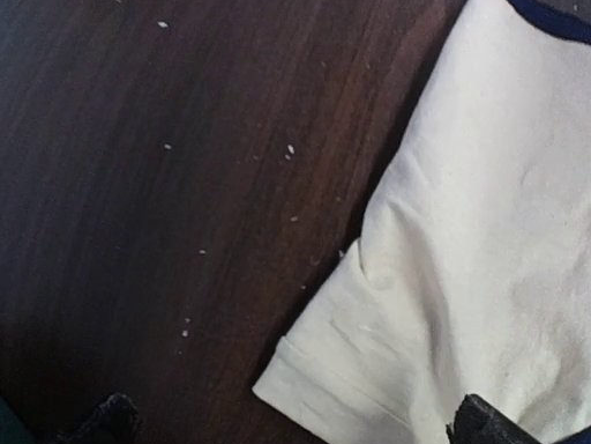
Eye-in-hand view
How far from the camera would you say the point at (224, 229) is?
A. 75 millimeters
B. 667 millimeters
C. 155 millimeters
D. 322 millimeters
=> C
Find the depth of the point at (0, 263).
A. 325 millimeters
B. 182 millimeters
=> B
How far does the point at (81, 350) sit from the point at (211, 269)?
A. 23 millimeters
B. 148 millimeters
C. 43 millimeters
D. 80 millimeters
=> D
